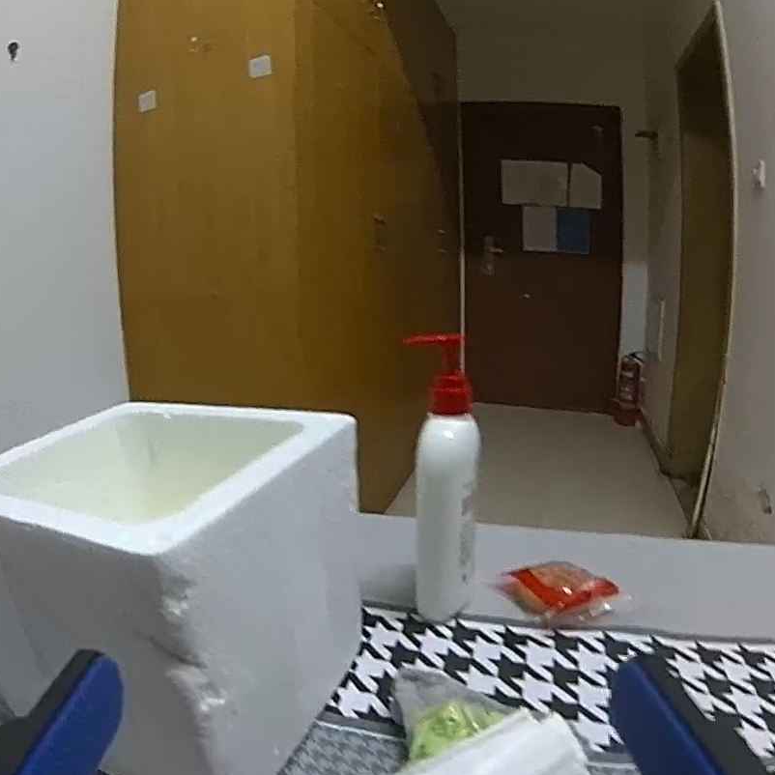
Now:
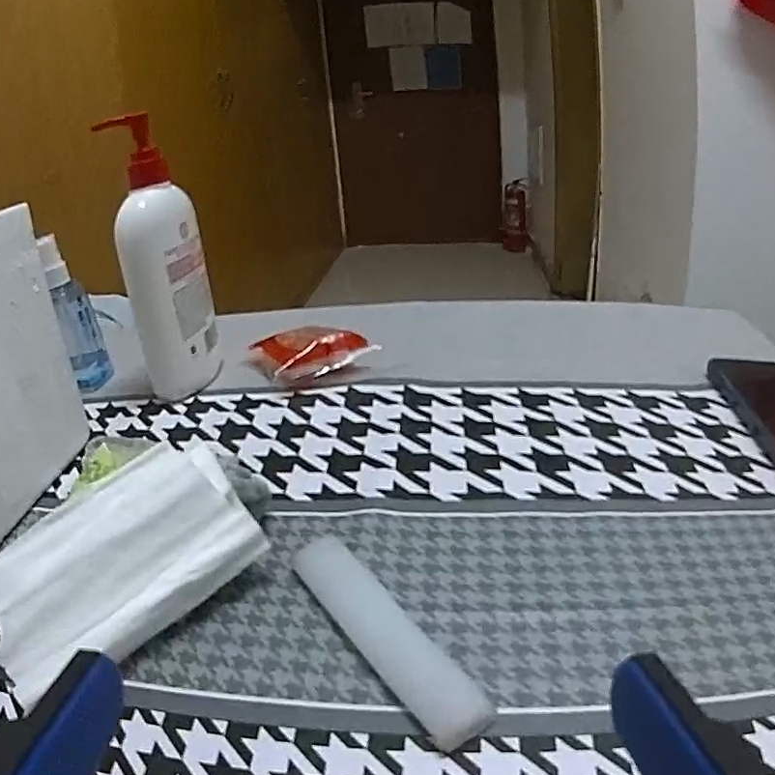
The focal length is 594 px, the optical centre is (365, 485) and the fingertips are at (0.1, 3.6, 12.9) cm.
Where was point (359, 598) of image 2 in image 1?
out of view
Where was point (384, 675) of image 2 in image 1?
out of view
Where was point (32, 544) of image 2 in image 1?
out of view
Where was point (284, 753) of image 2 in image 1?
out of view
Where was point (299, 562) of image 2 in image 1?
out of view
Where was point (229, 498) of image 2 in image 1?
[581, 766]
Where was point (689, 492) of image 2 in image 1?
out of view
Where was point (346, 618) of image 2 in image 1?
out of view
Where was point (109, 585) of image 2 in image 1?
out of view
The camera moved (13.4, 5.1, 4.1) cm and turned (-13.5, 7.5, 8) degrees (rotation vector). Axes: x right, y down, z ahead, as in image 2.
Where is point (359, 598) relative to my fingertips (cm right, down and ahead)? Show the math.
In image 1: out of view, so can't triangulate
Estimated depth: about 21.7 cm
Right of the camera = (x - centre x) * depth / focal length = (359 - 365) * 21.7 / 594 = -0.2 cm
Down from the camera = (y - centre y) * depth / focal length = (598 - 485) * 21.7 / 594 = 4.1 cm
From the fingertips = (right, down, depth) - fingertips = (-0.2, 4.1, 21.7) - (0.1, 3.6, 12.9) = (-0.3, 0.5, 8.8) cm
If I closed now, would that point be between the fingertips? no
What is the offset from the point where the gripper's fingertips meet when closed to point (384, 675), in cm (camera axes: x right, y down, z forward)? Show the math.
In image 1: out of view, so can't triangulate
Estimated depth: about 19.5 cm
Right of the camera: about 0.6 cm
Down from the camera: about 6.4 cm
From the fingertips = (right, down, depth) - fingertips = (0.6, 6.4, 19.5) - (0.1, 3.6, 12.9) = (0.5, 2.8, 6.6) cm
If I closed now, would that point be between the fingertips? no
